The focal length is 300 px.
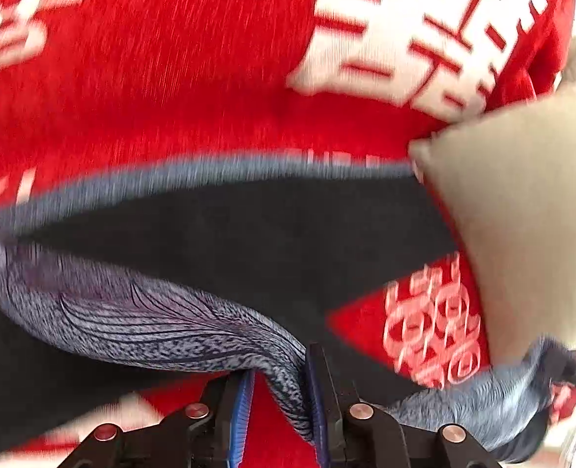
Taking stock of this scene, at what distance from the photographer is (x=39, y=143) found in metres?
0.187

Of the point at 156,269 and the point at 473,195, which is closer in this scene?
the point at 156,269

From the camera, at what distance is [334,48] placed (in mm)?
234

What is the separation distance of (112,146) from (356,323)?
27.7cm

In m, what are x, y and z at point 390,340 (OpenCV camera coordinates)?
(0.108, 0.107, 0.288)

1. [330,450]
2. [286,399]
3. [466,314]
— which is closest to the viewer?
[330,450]

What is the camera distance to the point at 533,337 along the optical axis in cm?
27.7

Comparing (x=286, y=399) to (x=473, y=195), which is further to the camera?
(x=473, y=195)

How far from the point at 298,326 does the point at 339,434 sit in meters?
0.187

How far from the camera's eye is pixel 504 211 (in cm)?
32.6

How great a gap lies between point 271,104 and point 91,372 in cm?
27.1

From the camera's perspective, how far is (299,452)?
0.688ft

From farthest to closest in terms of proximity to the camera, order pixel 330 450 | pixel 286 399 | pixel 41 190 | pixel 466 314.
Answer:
pixel 466 314 > pixel 41 190 > pixel 286 399 > pixel 330 450

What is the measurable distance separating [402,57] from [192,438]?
0.340 metres

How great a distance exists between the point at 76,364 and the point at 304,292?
19.7cm

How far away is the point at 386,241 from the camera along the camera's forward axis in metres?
0.327

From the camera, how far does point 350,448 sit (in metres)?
0.062

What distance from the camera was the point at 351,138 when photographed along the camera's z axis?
340 mm

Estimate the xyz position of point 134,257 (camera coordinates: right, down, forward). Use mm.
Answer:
(-116, 15, 210)

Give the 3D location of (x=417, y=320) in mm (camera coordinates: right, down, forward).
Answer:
(147, 93, 309)

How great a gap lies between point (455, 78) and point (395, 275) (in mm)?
265

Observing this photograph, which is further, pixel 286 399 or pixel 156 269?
pixel 156 269

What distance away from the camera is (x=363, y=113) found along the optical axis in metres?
0.318
